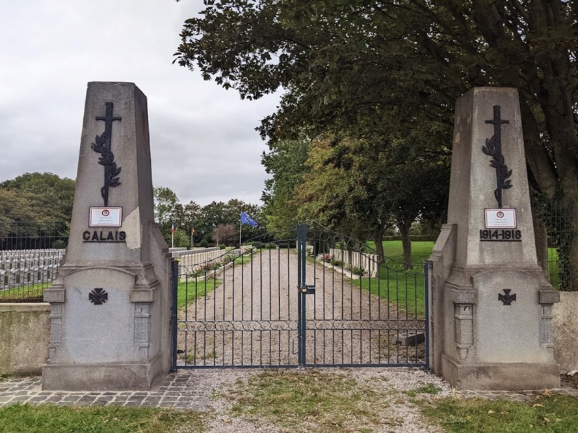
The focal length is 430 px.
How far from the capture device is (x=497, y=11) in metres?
7.68

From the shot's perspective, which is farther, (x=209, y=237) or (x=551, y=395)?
(x=209, y=237)

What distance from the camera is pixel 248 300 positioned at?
15116 millimetres

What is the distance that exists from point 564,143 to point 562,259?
85.9 inches

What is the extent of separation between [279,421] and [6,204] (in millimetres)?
55212

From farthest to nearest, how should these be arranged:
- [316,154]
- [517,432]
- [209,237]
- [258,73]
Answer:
[209,237] → [316,154] → [258,73] → [517,432]

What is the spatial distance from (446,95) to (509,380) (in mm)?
5304

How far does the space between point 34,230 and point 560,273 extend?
1015 centimetres

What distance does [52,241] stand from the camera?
8551 millimetres

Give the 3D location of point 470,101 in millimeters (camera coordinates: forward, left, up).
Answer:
(6561, -2776, 1760)

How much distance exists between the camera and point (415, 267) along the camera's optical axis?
282 inches

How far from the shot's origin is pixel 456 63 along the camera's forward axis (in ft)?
23.8

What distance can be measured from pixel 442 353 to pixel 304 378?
2.19 metres

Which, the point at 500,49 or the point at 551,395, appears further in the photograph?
the point at 500,49

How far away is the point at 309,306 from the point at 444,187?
6055 mm

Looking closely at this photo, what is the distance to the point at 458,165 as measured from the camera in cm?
682

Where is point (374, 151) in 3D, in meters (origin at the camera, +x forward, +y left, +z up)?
(16.38, -3.24, 2.47)

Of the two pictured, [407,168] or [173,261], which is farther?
[407,168]

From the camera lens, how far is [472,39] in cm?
835

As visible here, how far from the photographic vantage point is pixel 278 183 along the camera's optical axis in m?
43.6

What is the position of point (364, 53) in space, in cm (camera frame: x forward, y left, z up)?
(690, -121, 261)

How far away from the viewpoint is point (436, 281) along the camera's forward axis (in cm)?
681

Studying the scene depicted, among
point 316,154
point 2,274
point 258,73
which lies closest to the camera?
point 258,73
